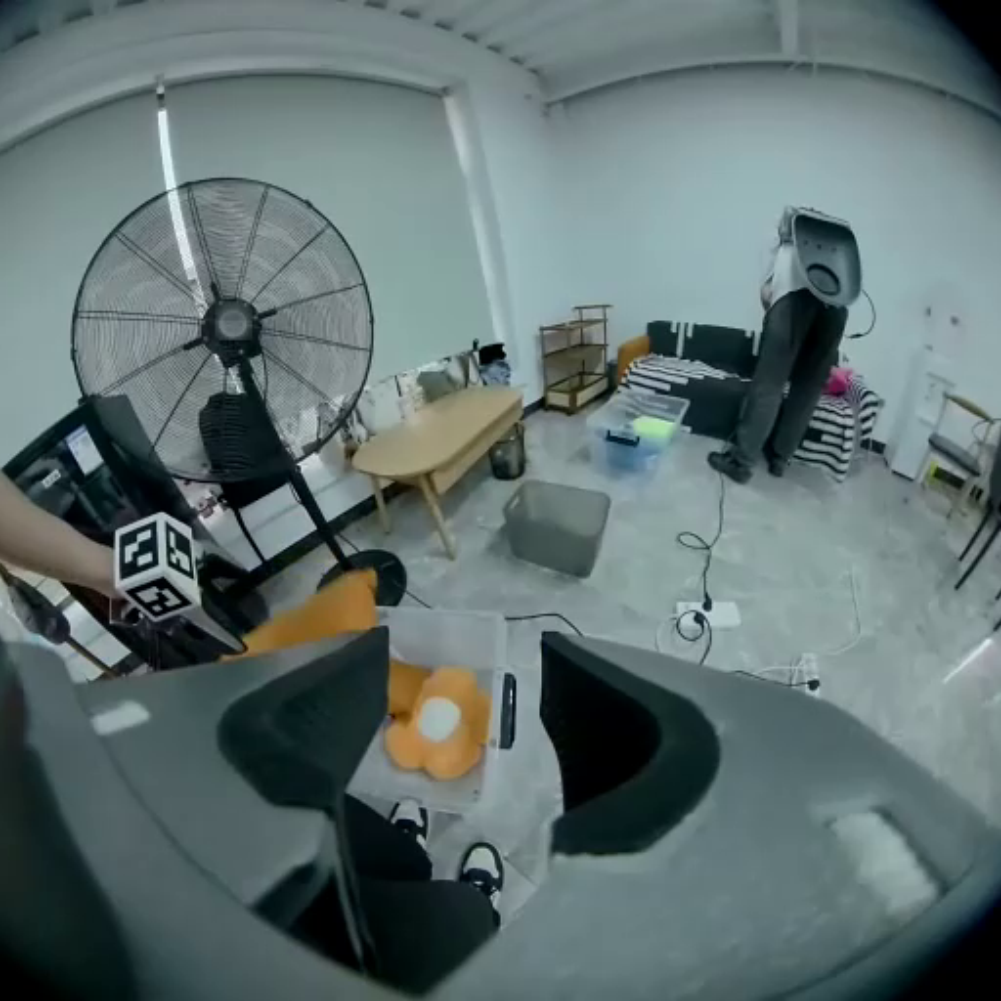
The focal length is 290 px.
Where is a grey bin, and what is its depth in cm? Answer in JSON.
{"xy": [554, 526], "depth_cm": 95.6}
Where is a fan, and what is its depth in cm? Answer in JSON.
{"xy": [223, 304], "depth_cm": 51.2}
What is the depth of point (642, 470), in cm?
136.3
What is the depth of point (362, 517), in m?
1.57
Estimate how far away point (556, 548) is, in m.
1.00
